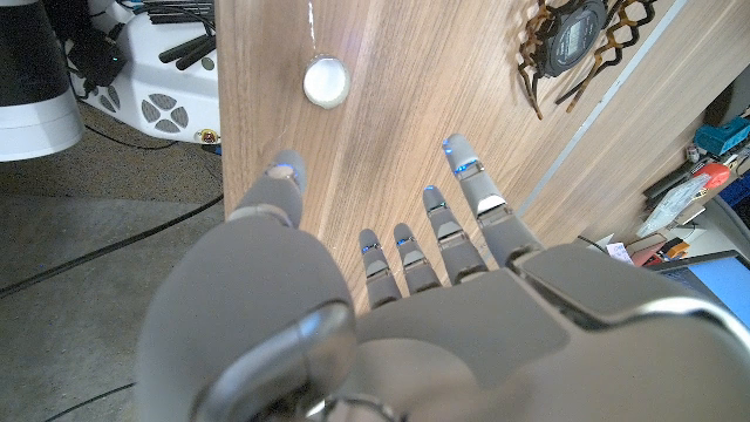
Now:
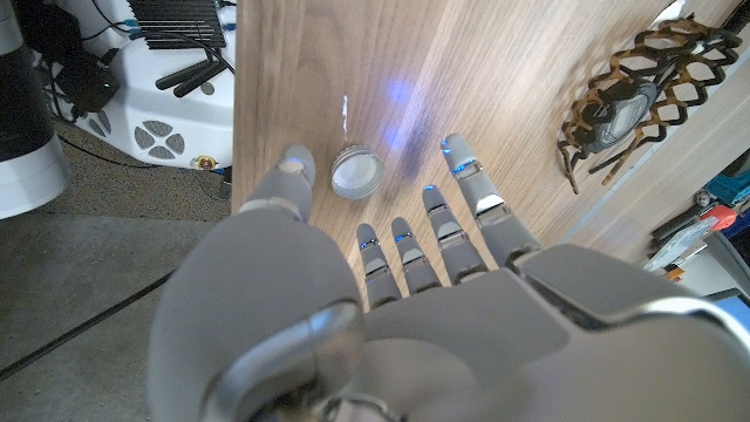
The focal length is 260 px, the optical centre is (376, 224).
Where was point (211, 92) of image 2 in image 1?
[211, 67]
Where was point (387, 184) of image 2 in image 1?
[357, 101]
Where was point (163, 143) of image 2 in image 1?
[168, 116]
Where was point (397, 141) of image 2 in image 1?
[362, 54]
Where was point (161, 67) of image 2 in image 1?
[163, 41]
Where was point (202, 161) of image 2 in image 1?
[205, 134]
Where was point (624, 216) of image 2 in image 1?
[602, 159]
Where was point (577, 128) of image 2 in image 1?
[532, 47]
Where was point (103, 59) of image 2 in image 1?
[110, 34]
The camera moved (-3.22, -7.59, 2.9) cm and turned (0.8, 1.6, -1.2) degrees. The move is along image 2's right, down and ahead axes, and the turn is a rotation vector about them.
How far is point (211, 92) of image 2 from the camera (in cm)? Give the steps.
Match in image 1: (211, 67)
Lens distortion: small, but non-square pixels can throw off triangulation
Depth by eye ~ 62.0 cm
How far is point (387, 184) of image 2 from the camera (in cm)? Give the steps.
Match in image 1: (357, 101)
Lens distortion: small, but non-square pixels can throw off triangulation
Depth by eye ~ 22.7 cm
